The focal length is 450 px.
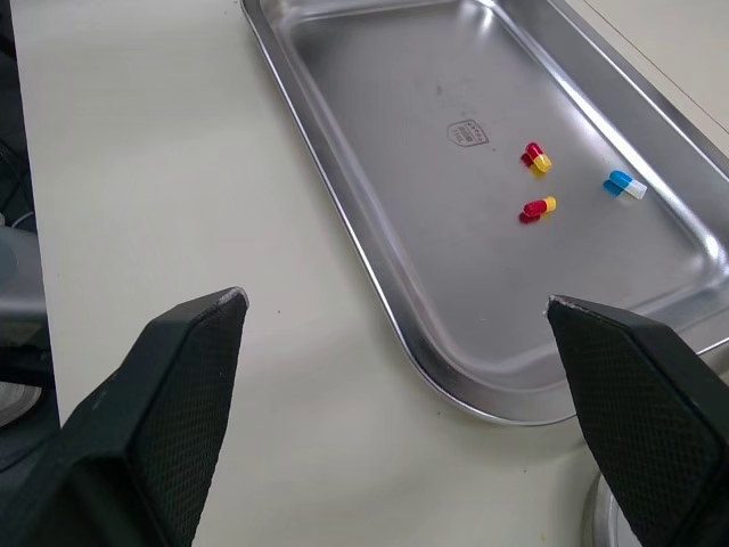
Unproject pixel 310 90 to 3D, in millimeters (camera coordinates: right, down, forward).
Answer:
(-32, -109, 258)

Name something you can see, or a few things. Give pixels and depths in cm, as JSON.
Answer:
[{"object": "tray", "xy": [376, 101], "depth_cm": 26.1}]

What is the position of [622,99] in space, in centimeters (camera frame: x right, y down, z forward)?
(15.6, -10.7, 26.4)

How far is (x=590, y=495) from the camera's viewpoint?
15.6 cm

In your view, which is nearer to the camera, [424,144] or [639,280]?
[639,280]

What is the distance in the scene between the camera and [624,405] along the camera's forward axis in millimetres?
74

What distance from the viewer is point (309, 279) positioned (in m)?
0.199

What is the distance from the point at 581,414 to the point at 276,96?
232 millimetres

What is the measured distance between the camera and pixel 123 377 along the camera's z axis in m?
0.063

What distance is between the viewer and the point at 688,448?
6.0 cm

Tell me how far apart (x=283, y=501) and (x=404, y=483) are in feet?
0.143

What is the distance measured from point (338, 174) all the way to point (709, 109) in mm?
271

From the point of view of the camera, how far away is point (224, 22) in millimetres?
285

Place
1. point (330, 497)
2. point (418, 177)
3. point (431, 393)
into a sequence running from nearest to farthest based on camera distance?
point (330, 497) < point (431, 393) < point (418, 177)

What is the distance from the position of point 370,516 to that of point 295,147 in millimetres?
178

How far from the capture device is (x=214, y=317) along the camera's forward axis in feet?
0.268

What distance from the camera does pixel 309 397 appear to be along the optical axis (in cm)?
17.3

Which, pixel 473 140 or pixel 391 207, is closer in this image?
pixel 391 207
